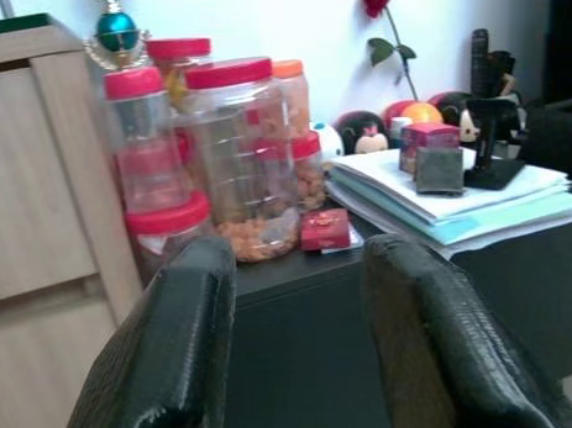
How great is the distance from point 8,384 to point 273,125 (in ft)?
1.433

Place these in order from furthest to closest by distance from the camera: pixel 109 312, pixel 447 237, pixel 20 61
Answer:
1. pixel 447 237
2. pixel 109 312
3. pixel 20 61

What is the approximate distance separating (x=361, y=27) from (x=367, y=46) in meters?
0.037

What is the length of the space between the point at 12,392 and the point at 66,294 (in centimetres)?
9.1

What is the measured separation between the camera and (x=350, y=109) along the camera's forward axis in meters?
1.021

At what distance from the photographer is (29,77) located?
310 millimetres

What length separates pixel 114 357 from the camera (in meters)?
0.063

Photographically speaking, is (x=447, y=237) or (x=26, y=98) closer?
(x=26, y=98)

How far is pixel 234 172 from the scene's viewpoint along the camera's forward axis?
66.8cm

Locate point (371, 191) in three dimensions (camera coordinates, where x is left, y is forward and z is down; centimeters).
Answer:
(-12.3, 74.1, -3.3)

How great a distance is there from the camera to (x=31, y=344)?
36.6cm

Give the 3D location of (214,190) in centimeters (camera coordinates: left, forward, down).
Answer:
(9.6, 67.3, -3.2)

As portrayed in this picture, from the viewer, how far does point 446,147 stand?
692 millimetres

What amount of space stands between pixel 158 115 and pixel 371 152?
441mm

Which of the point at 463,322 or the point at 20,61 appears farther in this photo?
the point at 20,61

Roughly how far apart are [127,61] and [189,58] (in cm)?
14.9

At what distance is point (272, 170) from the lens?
2.286 feet

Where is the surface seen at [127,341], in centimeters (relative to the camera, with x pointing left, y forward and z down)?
(2.0, 6.4, 1.6)

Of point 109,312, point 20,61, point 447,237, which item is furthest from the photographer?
point 447,237

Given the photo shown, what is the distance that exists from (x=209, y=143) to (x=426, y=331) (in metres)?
0.603

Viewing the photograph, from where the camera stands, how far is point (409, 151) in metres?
0.743

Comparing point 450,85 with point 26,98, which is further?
point 450,85

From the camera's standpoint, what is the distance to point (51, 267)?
35.2cm
